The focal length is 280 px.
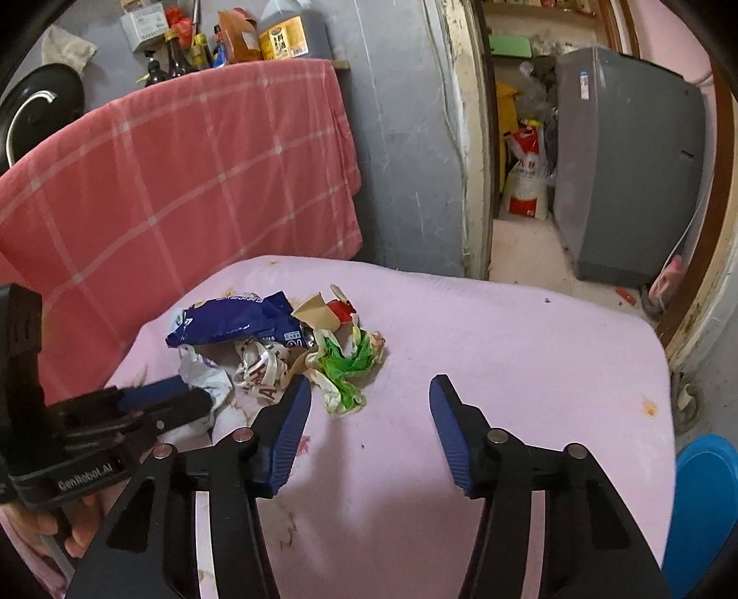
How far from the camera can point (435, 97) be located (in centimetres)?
41.2

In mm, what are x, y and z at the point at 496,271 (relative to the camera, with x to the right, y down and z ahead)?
(495, -137, 989)

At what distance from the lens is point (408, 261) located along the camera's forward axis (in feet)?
2.316

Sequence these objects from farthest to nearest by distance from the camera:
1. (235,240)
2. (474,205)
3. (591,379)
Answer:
(474,205) → (235,240) → (591,379)

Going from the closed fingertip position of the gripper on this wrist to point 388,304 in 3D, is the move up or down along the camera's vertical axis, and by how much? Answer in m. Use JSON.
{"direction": "up", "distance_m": 0.038}

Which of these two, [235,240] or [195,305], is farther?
[235,240]

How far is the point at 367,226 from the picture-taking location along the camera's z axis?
2.234 feet

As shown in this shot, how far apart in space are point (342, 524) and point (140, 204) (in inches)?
12.33

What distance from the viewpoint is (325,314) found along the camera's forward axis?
170 millimetres

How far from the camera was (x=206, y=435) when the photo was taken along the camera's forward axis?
142 millimetres

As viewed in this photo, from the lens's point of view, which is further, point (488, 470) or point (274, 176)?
point (274, 176)

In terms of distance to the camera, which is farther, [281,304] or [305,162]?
[305,162]

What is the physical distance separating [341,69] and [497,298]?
0.549 m

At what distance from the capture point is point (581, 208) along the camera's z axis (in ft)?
2.431

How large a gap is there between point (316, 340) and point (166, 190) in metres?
0.242

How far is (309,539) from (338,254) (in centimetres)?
49.6

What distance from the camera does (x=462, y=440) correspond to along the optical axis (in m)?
0.075

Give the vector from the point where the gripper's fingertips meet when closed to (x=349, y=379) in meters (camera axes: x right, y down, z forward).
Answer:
(-0.011, 0.006, 0.034)

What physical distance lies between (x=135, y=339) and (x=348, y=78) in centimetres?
58.7

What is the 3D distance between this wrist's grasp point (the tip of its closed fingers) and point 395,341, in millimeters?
56

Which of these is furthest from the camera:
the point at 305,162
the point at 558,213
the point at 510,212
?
the point at 510,212

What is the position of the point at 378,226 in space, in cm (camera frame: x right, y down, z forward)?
(3.1, -19.5, 67.1)

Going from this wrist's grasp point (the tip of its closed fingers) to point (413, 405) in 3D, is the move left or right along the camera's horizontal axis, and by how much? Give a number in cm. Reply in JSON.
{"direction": "right", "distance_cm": 2.4}

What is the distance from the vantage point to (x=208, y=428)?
0.146 meters

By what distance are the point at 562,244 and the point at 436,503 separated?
1.288m

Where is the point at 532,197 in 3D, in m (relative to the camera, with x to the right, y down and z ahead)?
(0.833, -0.550, 1.167)

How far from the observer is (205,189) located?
270mm
